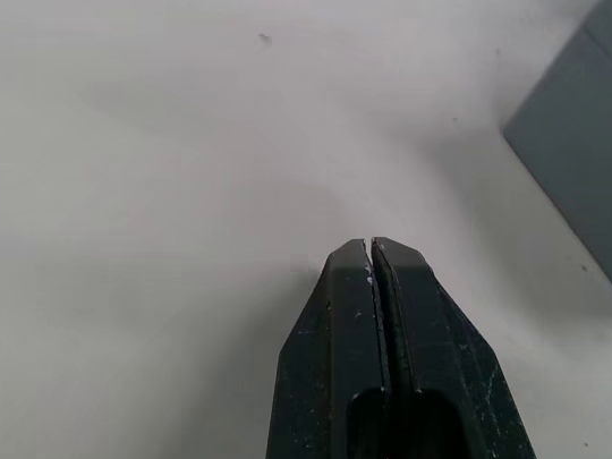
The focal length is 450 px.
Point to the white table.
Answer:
(167, 171)

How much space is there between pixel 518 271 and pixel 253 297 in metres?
0.071

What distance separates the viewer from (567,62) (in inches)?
4.48

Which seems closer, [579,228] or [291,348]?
[291,348]

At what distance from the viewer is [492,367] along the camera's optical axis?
0.200ft

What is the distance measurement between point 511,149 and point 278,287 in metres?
0.092

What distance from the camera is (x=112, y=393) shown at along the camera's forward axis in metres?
0.085

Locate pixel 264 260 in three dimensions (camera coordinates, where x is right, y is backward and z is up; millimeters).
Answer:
(-9, -101, -7)

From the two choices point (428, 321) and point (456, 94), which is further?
point (456, 94)

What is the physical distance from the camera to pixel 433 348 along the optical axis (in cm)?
6.2

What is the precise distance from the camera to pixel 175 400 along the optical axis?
0.084 meters

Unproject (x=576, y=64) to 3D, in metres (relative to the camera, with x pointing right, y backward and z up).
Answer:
(0.071, -0.112, 0.044)

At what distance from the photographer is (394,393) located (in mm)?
62

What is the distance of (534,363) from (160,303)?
87mm

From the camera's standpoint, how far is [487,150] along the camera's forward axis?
0.449ft

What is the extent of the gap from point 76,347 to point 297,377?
0.050 metres

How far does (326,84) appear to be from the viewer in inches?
5.39
